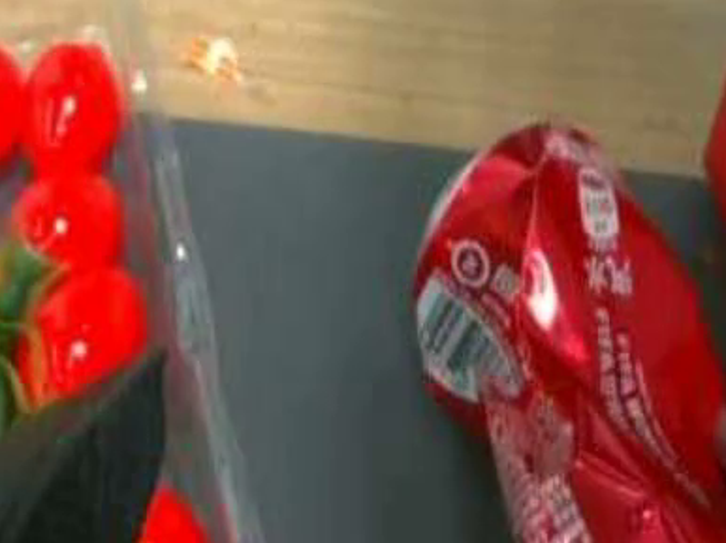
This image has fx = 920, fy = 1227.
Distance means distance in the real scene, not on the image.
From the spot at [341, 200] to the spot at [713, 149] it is 4.5 inches.
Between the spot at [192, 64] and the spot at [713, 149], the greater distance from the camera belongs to the spot at [192, 64].
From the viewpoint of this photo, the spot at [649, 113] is 12.0 inches away.
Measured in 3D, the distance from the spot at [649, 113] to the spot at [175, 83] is 6.2 inches.
